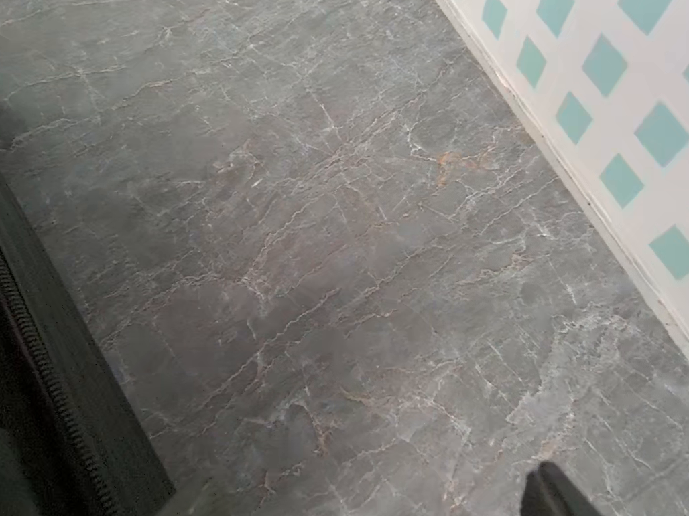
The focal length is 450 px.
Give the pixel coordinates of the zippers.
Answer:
(22,305)

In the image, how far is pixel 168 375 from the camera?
25.4cm

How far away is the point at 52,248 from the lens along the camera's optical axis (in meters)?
0.285

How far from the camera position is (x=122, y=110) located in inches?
13.07

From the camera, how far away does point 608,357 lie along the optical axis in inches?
10.29

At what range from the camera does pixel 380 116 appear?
0.335 m

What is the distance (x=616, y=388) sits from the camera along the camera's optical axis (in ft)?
0.830

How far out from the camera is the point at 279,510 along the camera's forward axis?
0.744ft

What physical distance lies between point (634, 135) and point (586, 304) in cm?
11.8

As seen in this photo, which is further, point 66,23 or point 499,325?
point 66,23

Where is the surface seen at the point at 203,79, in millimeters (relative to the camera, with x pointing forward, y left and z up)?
(345, 104, 125)

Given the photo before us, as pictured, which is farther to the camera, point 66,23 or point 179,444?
point 66,23

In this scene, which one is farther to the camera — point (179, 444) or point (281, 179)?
point (281, 179)

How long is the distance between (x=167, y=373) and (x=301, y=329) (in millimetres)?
75

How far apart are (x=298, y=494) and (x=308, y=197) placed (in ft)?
0.542

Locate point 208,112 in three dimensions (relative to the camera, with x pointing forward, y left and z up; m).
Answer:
(0.333, 0.097, 0.099)

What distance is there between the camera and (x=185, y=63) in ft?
1.156

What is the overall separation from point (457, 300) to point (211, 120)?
20.9 centimetres
